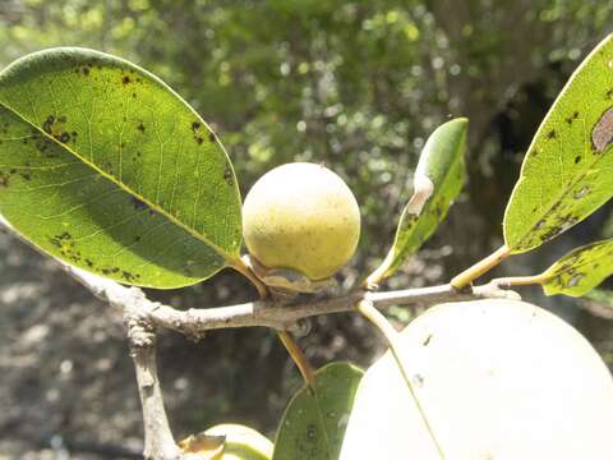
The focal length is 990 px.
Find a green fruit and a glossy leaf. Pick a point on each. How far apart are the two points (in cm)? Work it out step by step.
Green fruit: at (302, 220), depth ≈ 16.7 cm
Glossy leaf: at (429, 193), depth ≈ 18.9 cm
Offset in the image plane ≈ 2.5 cm
Depth offset = 18.9 - 16.7 = 2.2 cm
Total distance = sqrt(offset in the image plane^2 + depth offset^2) = sqrt(2.5^2 + 2.2^2) = 3.3 cm
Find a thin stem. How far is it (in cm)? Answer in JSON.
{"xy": [480, 267], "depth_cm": 16.8}
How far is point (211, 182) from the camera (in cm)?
16.8
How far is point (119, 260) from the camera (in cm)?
17.0
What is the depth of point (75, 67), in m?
0.155
